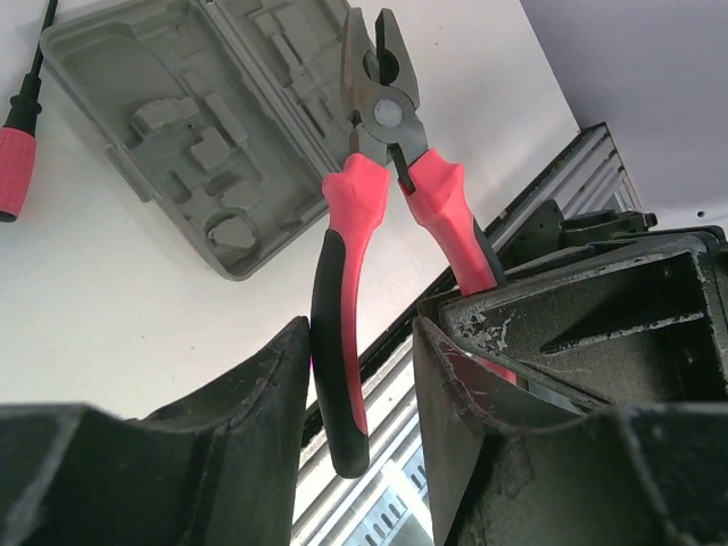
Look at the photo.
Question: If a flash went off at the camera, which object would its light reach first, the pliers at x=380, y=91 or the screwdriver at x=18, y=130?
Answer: the pliers

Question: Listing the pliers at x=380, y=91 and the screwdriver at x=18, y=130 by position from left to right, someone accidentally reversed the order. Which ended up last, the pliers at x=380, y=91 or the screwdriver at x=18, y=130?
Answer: the screwdriver

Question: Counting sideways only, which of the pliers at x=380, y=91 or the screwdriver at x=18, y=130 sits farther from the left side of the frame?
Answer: the pliers

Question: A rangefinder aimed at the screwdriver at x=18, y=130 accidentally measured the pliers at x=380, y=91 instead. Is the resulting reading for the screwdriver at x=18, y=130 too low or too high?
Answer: too low

